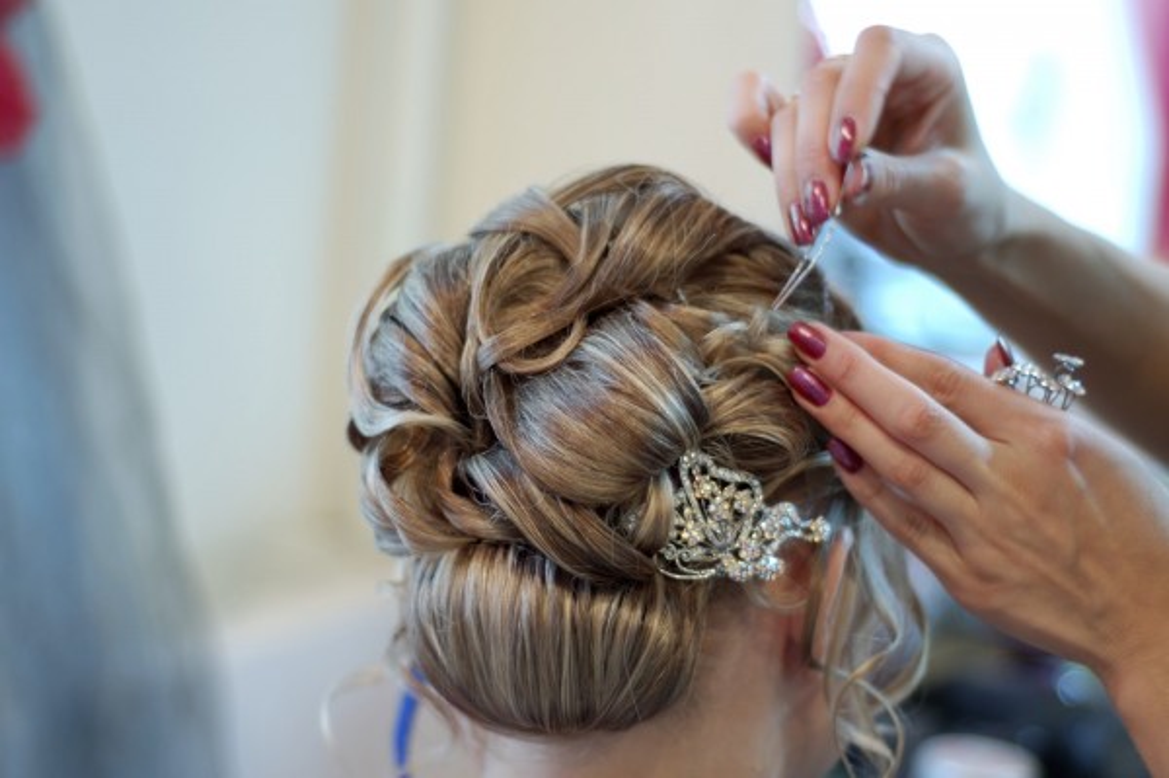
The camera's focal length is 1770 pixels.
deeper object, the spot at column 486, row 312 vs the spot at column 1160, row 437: The spot at column 1160, row 437
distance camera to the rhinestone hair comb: 69.1 cm
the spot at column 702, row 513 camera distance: 69.0 cm
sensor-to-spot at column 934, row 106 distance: 84.2 cm
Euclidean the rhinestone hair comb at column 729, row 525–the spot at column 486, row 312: 12.6 cm
